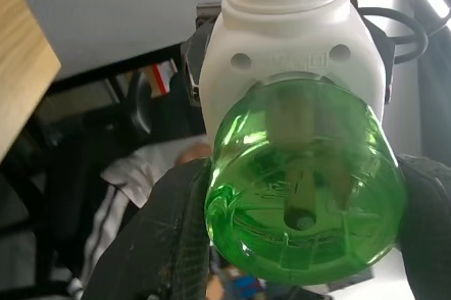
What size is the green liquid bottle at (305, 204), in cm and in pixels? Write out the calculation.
Physical size ≈ 4.7 cm
Edges: (293, 284), (324, 80)
Size in pixels = √((324 - 293)² + (284 - 80)²) = 206 px
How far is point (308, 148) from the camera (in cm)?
7.6
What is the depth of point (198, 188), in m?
0.083
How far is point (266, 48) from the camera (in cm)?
9.8
